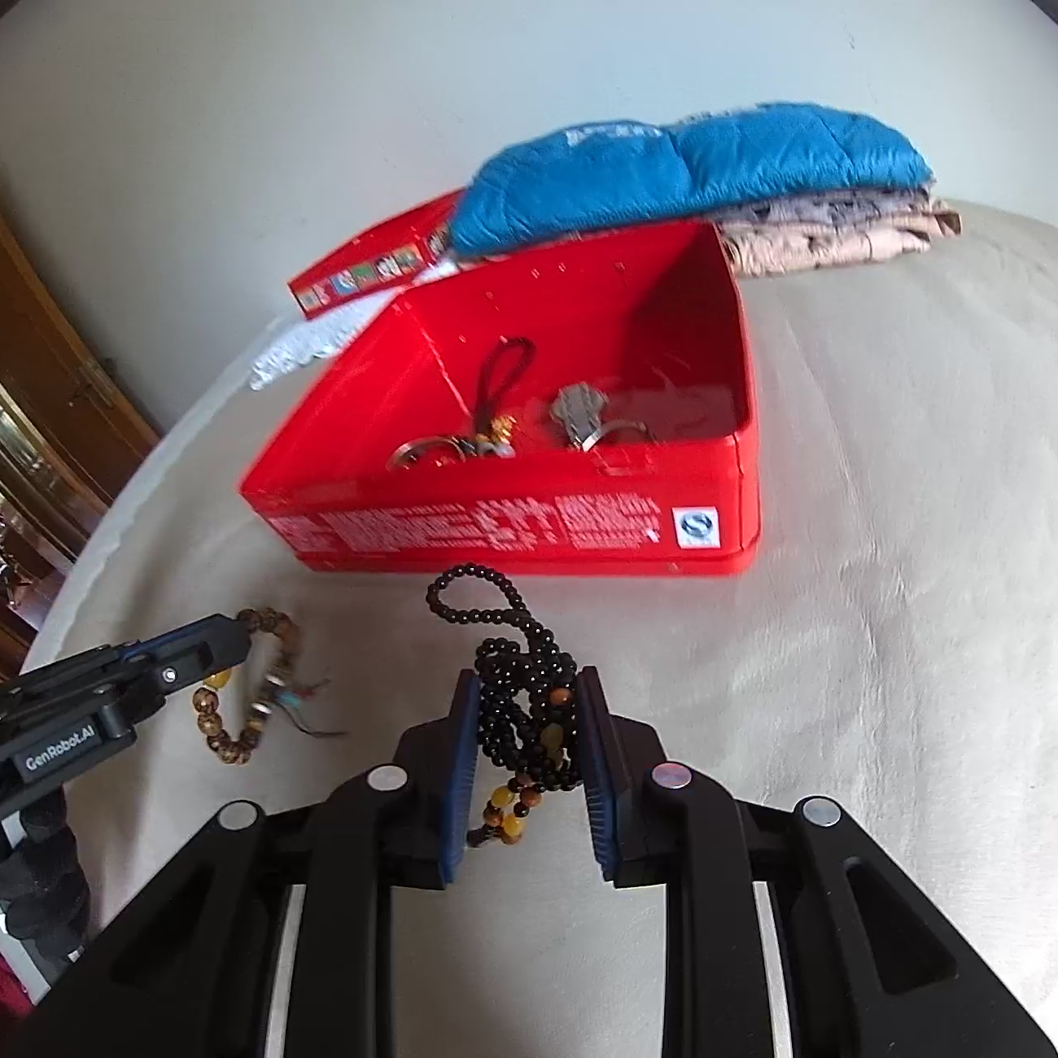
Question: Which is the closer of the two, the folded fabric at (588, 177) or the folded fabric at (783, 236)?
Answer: folded fabric at (783, 236)

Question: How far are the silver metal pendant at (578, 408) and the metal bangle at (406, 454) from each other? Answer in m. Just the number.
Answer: 0.111

